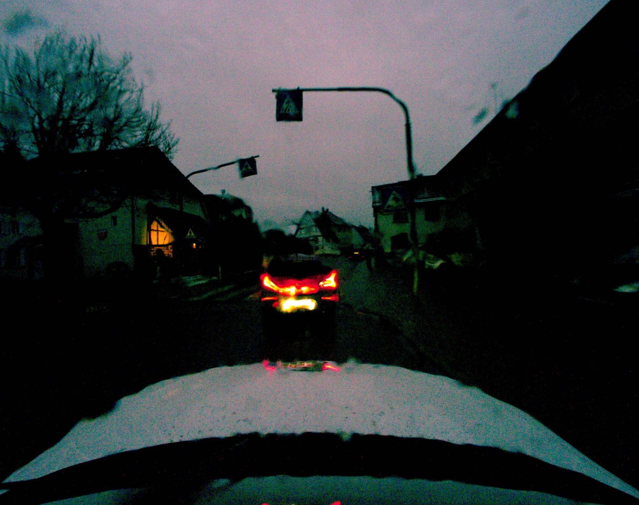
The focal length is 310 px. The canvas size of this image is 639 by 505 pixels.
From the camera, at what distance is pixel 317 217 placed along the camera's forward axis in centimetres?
7654

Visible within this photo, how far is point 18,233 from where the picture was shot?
826 inches

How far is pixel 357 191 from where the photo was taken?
9.20 m

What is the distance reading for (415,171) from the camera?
351 inches

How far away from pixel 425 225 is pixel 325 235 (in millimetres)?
40739

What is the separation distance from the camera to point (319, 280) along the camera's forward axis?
6470 mm

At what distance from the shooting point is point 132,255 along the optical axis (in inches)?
787

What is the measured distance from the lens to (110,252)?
20.2m

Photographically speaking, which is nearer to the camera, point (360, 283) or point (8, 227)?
point (360, 283)

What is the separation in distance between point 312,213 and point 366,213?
67188 mm

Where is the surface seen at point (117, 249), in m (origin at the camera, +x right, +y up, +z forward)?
(-13.73, 0.20, 20.14)

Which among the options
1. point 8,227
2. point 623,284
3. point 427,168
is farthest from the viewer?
point 8,227

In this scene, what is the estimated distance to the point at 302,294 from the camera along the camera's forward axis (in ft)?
20.8

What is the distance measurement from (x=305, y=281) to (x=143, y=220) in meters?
19.0

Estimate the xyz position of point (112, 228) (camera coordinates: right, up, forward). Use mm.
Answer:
(-14113, 1592, 20179)

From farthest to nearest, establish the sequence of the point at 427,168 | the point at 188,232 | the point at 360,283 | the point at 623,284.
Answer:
the point at 188,232 > the point at 360,283 > the point at 427,168 > the point at 623,284

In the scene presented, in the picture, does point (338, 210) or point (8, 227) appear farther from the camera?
point (8, 227)

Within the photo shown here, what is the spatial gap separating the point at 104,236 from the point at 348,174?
19218 millimetres

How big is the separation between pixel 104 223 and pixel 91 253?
2.20 m

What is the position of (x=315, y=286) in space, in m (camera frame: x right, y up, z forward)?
(-0.07, -0.69, 6.40)

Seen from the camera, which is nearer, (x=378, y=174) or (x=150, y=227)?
(x=378, y=174)

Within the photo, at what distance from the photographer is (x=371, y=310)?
7.66m

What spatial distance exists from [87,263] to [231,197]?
35661mm
